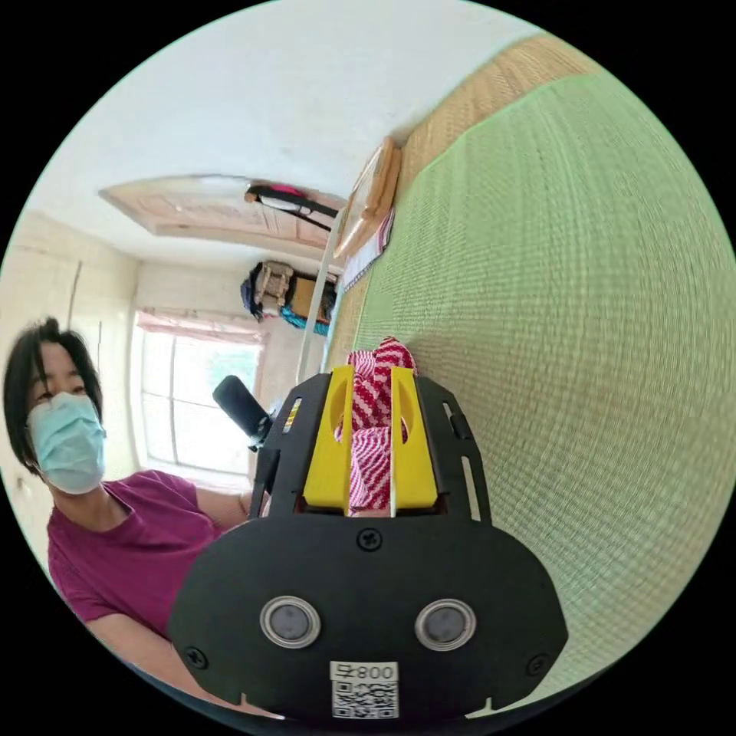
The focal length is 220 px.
In this photo, of the point at (231, 322) and the point at (524, 471), the one closer to the camera is the point at (524, 471).
distance from the point at (318, 492) to the point at (282, 188) is roughly 1.13m
In this photo, of the point at (318, 492) and the point at (282, 188), the more distant one is the point at (282, 188).
The point at (450, 353) appears at a camera distance of 0.22m.
The point at (455, 304) and the point at (234, 225) differ in depth, and the closer of them is the point at (455, 304).
A string stretched from the point at (231, 322) to the point at (450, 353) would measure 2.67m.
The real-world distance between the point at (524, 471) and the point at (455, 304) is approximately 0.18m.
